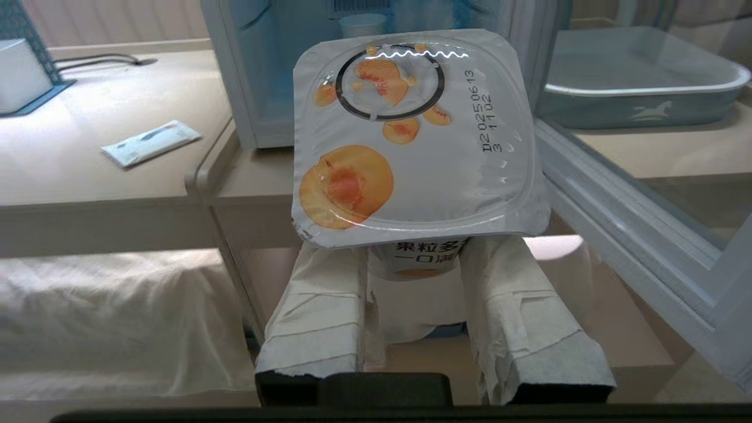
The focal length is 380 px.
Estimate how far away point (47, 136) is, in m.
0.65
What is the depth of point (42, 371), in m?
0.84
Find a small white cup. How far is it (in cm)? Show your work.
Location: (366, 24)
Endpoints: (341, 27), (385, 22)
Size in pixels = √((385 − 341)² + (27 − 22)²) = 44 px
Actual size ≈ 6.6 cm
Distance = focal length × actual size / size in pixels = 380 × 6.6 / 44 = 57.0 cm
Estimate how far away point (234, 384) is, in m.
0.81
